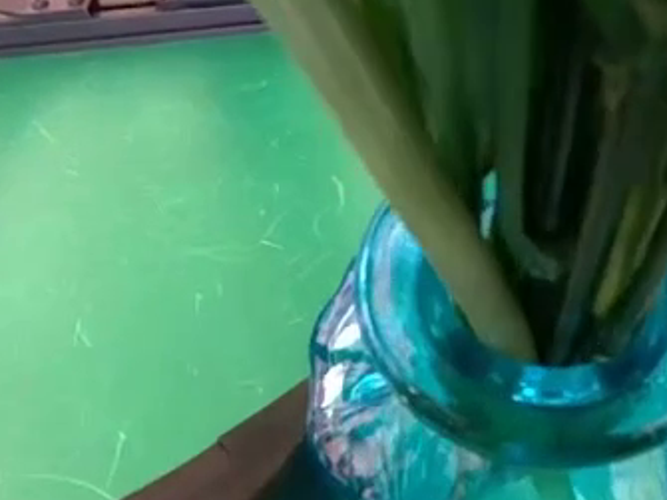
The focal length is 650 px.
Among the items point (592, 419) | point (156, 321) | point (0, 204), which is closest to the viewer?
point (592, 419)

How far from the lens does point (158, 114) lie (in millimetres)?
380

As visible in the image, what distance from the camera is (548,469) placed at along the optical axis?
0.063 m

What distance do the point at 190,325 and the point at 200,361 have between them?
0.76 inches

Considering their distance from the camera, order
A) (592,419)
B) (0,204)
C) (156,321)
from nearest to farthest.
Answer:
1. (592,419)
2. (156,321)
3. (0,204)

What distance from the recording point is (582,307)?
6.0cm

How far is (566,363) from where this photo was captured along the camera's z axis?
0.065 meters

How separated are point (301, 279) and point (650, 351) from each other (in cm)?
23.4

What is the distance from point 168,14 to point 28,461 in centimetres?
26.1

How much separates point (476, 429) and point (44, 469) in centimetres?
24.2

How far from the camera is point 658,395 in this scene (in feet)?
0.201

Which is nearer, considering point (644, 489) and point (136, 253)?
point (644, 489)

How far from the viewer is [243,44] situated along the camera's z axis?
15.98 inches

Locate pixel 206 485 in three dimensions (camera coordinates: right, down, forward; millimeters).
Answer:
(-12, 23, 66)

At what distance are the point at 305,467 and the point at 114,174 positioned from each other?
0.309 m

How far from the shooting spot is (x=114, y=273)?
0.317 m

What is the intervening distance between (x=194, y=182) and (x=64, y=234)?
0.212 ft

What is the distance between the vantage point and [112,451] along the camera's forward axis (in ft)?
0.857

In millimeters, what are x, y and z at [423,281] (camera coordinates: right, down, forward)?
(10, 4, 74)

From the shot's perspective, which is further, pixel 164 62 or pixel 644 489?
pixel 164 62

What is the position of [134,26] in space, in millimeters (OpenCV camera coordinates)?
(-114, -131, 414)

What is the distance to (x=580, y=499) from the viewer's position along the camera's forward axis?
0.206 ft

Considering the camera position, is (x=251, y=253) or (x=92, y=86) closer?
(x=251, y=253)
